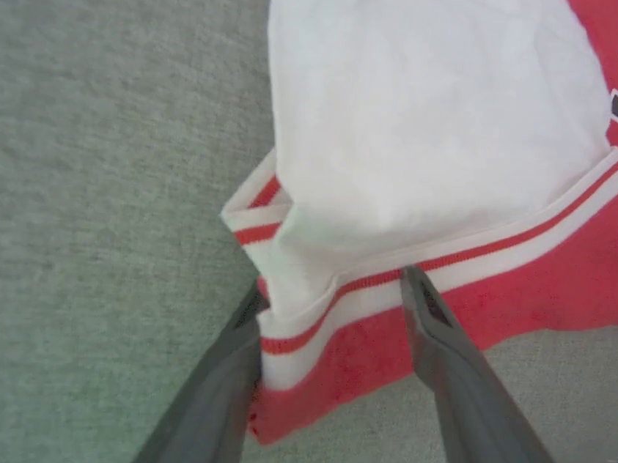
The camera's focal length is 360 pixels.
> Would you say the spot at pixel (188,335) sits under 210mm away from the camera?
A) No
B) Yes
B) Yes
> What depth would a depth sensor at the camera report for the spot at pixel (16,221)?
A) 375mm
B) 174mm
C) 81mm
C) 81mm
> How much further from the camera does the spot at pixel (462,12) appear to be than the spot at pixel (20,436)?
A) 33mm
B) 55mm
A) 33mm
> how far the spot at pixel (20,436) from the spot at pixel (159,254)
A) 47mm
B) 28mm
C) 80mm
A) 47mm
> If I'm looking through this camera, how far away is the spot at pixel (205,106)?
A) 91mm
B) 44mm
C) 189mm
D) 21mm
A) 91mm
